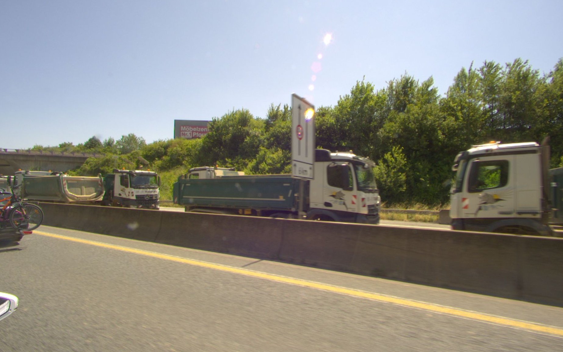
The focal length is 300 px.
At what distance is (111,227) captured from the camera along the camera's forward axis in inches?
377

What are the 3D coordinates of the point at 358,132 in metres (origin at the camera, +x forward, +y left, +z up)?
(32.44, -8.30, 4.47)

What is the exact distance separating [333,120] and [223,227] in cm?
3235

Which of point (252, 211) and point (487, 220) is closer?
point (487, 220)

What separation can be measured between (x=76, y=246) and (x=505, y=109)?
34332 mm

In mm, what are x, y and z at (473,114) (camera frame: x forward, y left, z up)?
(27915, -17841, 5502)

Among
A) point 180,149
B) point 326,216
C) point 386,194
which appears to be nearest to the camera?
point 326,216

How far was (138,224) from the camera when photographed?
8.95 m

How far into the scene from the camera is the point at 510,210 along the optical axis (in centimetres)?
751

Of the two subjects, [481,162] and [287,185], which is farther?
[287,185]

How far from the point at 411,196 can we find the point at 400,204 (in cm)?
142

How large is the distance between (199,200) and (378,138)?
23.2 metres

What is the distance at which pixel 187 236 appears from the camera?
771 centimetres

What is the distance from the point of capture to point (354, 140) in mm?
35604

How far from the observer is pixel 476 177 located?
7.57 meters

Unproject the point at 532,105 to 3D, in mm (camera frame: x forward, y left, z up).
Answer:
(27192, -22813, 6149)

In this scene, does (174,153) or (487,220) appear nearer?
(487,220)

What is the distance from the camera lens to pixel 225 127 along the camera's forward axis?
49.4 metres

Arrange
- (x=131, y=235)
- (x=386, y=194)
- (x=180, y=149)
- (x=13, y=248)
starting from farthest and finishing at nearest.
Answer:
1. (x=180, y=149)
2. (x=386, y=194)
3. (x=131, y=235)
4. (x=13, y=248)

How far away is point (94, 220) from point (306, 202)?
7466 mm

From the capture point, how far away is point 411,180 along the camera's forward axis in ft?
86.0

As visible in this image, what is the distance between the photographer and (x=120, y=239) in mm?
8499

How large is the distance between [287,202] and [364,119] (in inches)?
1241
